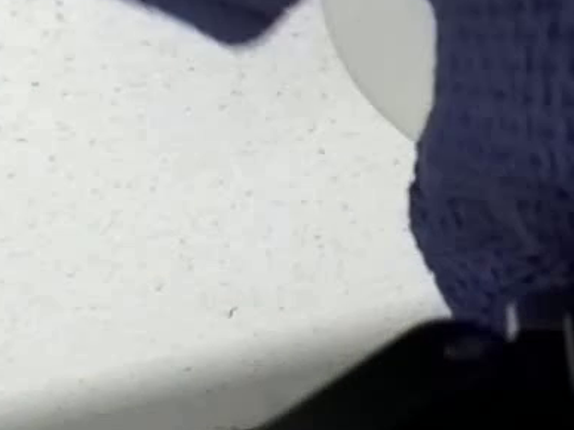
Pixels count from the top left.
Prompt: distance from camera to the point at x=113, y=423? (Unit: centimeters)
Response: 64.5 cm.

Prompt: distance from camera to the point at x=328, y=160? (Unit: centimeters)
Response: 48.3 cm.

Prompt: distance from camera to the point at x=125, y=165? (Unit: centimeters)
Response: 48.8 cm.

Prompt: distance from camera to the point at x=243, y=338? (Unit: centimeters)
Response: 58.4 cm.

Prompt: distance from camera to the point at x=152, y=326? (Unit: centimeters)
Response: 57.7 cm.

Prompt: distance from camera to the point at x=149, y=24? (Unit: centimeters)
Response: 43.1 cm.

